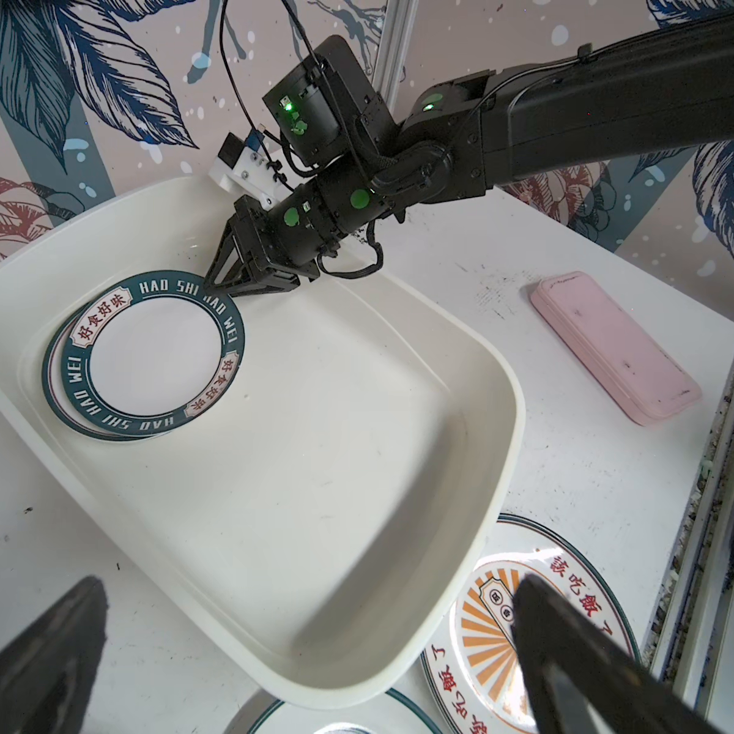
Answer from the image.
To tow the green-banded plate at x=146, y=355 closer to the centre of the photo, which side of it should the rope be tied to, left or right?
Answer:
right
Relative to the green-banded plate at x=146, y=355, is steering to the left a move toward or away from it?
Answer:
toward
